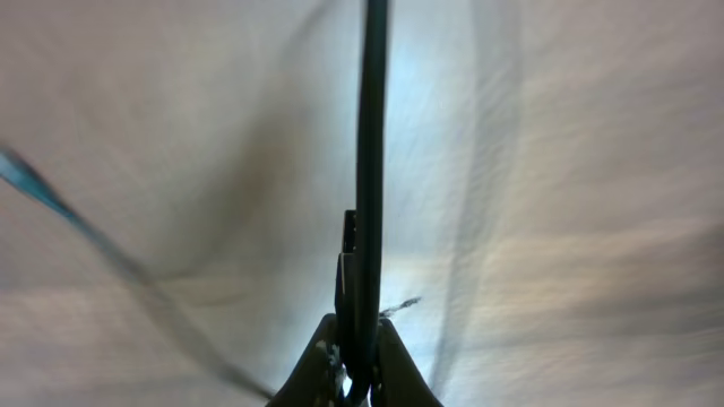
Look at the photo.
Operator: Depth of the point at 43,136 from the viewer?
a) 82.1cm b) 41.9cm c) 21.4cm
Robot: c)
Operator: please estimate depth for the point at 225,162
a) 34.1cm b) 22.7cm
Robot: b)
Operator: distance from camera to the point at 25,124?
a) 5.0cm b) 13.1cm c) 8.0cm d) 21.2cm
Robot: d)
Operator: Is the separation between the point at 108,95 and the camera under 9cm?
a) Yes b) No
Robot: b)
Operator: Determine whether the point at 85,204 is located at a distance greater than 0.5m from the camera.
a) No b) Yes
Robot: a)
